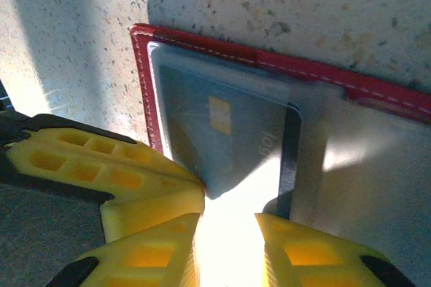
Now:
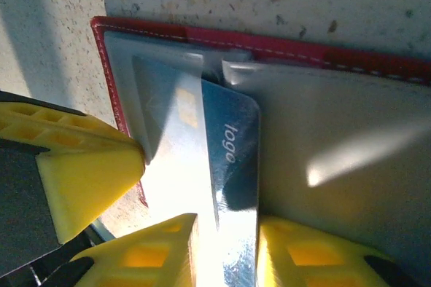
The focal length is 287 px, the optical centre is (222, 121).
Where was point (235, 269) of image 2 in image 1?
out of view
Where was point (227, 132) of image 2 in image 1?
moved
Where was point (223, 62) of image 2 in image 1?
moved
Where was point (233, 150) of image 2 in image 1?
moved
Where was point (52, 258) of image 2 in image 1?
hidden
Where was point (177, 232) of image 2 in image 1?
on the gripper
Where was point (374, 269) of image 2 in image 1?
on the gripper
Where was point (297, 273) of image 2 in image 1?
on the gripper
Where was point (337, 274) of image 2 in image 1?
on the gripper
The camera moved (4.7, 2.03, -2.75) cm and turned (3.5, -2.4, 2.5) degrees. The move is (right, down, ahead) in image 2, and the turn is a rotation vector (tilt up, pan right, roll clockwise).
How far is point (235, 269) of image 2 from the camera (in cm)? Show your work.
In image 1: out of view, so can't triangulate
Estimated depth ≈ 10.6 cm
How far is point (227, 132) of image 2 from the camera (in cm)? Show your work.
In image 1: it moved, so can't triangulate
Estimated depth ≈ 7.8 cm
